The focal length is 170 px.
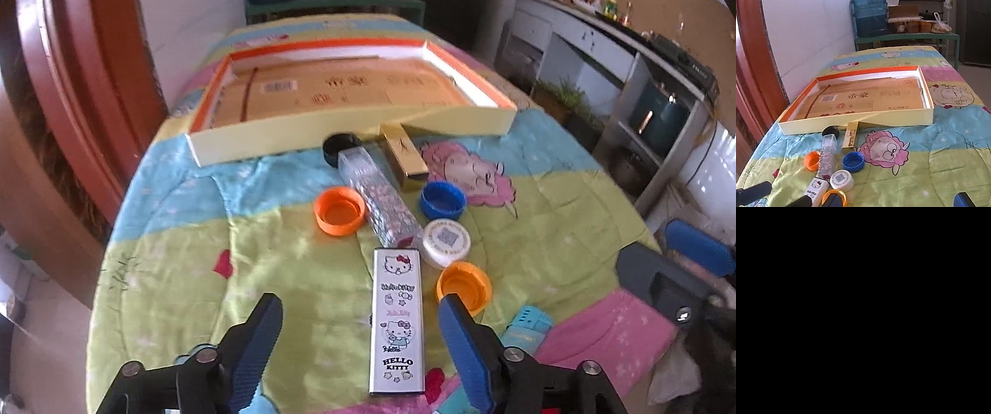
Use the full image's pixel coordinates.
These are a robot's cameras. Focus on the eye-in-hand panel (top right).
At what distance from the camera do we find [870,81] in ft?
1.565

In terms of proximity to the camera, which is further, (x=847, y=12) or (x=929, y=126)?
(x=847, y=12)

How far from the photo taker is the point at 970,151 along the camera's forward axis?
0.692 ft

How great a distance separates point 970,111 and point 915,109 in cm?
12.6

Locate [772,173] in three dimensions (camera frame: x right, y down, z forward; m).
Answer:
(-0.165, 0.107, 0.255)

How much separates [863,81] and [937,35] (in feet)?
3.320

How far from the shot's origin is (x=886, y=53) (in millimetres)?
787

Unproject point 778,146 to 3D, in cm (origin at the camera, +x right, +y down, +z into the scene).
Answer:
(-17.7, 7.5, 31.9)

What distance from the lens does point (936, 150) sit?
227 mm

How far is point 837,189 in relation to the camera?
0.637ft

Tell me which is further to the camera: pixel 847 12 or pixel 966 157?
pixel 847 12

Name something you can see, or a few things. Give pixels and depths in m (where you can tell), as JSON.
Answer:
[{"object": "shallow orange-rimmed box", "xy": [863, 118], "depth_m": 0.293}, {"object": "water jug", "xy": [870, 15]}, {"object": "colourful cartoon quilt", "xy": [944, 177], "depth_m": 0.185}]

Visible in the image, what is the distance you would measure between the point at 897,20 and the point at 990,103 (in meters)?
1.047

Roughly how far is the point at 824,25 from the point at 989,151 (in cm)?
85.9

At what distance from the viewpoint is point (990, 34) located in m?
1.763

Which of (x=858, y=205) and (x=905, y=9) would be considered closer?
(x=858, y=205)

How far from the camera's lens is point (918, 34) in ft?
4.038

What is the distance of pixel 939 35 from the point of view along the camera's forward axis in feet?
3.887
